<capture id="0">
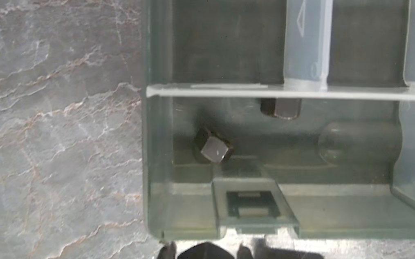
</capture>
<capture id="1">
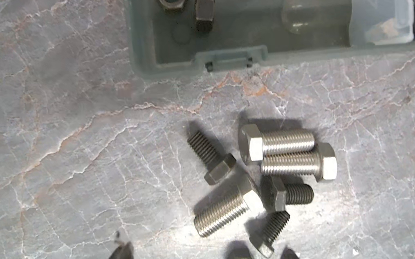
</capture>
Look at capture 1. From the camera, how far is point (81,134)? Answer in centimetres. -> 18.7 centimetres.
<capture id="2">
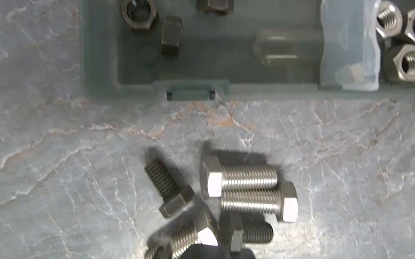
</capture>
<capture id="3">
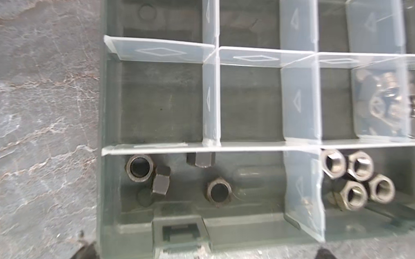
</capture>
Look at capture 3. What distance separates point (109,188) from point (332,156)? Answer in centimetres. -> 18.3 centimetres.
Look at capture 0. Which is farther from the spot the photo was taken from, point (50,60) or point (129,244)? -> Point (129,244).
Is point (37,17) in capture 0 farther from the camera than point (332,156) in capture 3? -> No.
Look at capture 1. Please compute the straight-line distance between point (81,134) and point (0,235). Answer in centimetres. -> 8.7 centimetres.
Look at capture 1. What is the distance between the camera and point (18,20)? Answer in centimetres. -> 17.3 centimetres.
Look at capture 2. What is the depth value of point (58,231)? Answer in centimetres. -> 18.2 centimetres.
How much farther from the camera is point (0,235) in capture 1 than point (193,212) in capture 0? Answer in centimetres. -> 5.0 centimetres.
